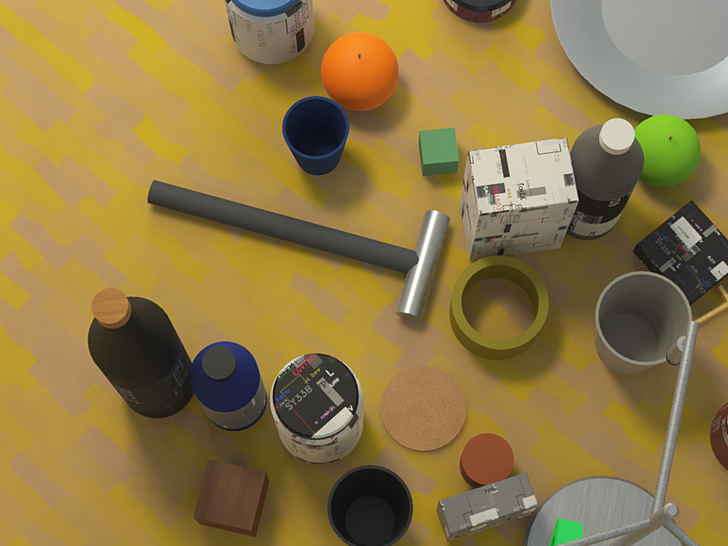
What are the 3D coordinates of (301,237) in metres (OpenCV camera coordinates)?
(-0.063, -0.036, 1.584)

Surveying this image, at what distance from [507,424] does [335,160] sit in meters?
0.315

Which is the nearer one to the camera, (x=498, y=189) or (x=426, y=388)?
(x=498, y=189)

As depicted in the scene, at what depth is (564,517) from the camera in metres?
1.516

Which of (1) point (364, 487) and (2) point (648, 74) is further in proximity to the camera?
(2) point (648, 74)

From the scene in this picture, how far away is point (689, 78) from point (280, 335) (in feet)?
1.656

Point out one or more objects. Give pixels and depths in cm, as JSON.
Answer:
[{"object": "bottle", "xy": [228, 385], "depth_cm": 141.8}, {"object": "block", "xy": [439, 151], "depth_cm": 159.4}]

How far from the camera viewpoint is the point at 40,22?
167.3 centimetres

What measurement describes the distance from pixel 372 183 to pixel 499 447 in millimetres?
308

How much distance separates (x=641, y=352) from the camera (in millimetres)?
1570

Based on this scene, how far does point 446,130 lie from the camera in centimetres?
160.0

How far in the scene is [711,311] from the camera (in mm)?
1578

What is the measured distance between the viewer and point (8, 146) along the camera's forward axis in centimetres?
163.6

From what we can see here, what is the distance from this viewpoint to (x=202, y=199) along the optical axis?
5.225 feet

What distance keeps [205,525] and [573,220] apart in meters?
0.468

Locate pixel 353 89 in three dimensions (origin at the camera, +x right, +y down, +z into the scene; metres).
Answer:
(-0.010, -0.184, 1.585)

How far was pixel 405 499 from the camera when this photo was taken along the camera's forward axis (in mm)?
1447

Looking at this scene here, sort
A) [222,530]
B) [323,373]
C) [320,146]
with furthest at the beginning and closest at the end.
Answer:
[320,146]
[222,530]
[323,373]
